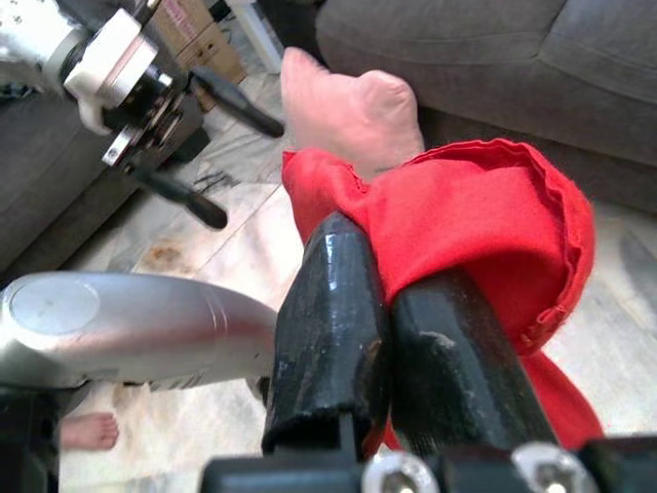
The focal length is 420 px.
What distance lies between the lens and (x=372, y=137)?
85.2cm

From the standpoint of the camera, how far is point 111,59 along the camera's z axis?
233 mm

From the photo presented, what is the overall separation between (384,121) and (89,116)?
63.2 centimetres

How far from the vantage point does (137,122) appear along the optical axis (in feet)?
0.898

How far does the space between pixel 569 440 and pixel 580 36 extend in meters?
0.600

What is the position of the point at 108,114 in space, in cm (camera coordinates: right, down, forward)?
(-14.1, -8.0, 26.3)

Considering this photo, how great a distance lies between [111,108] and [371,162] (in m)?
0.691

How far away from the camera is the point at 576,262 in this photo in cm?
6.6

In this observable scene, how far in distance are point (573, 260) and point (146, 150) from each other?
297 millimetres

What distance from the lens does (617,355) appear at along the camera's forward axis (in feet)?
2.140

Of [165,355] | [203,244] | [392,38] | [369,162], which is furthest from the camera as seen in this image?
[203,244]

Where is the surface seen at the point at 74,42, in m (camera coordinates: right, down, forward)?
(-0.157, -0.122, 0.254)

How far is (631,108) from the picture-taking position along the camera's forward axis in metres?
0.535

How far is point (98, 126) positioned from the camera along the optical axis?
0.909ft

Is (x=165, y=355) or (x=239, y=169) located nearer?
(x=165, y=355)

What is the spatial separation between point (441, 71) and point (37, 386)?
2.341 ft

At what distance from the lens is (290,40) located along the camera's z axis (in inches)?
38.31

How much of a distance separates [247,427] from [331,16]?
0.843m

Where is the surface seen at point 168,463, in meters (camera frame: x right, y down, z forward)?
(-0.337, 0.468, 0.863)

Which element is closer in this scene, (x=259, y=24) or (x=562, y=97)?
(x=562, y=97)

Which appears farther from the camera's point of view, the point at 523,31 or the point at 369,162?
the point at 369,162

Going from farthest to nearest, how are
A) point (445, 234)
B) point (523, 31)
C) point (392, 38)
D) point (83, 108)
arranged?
point (392, 38) → point (523, 31) → point (83, 108) → point (445, 234)

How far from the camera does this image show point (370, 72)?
811mm
